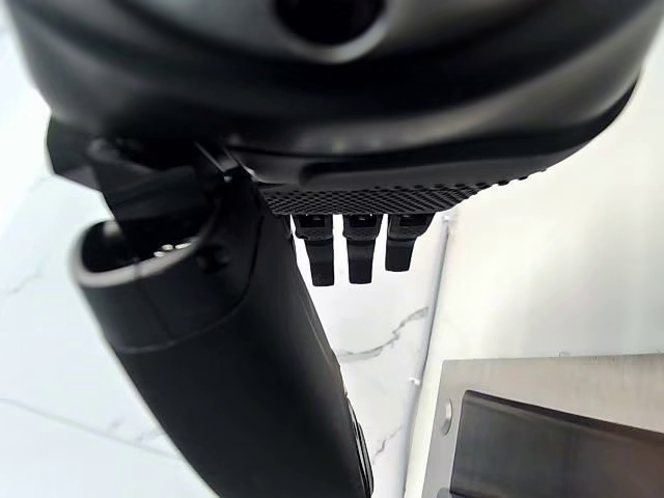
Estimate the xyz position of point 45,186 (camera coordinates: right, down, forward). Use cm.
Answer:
(-40.7, -10.8, 44.6)

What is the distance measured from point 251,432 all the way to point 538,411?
0.518ft

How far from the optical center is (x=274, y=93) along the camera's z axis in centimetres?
4.7

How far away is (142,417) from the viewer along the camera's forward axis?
0.39 metres

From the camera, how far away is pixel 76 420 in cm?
38.5

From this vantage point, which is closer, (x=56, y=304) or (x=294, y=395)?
(x=294, y=395)

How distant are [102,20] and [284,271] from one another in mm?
47

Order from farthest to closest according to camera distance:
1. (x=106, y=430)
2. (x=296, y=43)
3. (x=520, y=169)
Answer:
1. (x=106, y=430)
2. (x=520, y=169)
3. (x=296, y=43)

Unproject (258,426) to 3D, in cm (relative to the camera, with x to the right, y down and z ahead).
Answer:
(-1.5, 3.4, 6.4)

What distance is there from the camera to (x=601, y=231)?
0.728 ft

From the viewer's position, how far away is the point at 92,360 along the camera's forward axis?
40.2 cm

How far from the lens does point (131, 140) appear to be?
5.1 cm

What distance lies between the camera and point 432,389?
43.0 cm

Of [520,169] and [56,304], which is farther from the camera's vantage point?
[56,304]

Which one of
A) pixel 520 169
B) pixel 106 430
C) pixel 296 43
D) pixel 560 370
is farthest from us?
pixel 106 430

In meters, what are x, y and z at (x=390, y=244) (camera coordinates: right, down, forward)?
(0.035, -0.010, 0.180)

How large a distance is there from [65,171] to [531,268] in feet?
1.08

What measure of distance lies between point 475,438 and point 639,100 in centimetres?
26.0

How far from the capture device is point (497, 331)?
0.32 meters

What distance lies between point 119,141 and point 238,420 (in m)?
0.06

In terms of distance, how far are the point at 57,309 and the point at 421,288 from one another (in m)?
0.50

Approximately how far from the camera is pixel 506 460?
17.0 cm

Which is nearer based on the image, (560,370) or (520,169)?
(520,169)
